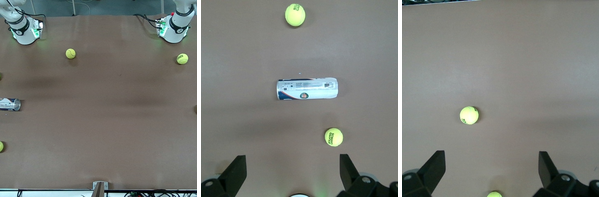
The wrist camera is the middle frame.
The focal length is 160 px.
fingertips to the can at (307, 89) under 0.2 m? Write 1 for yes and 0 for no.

0

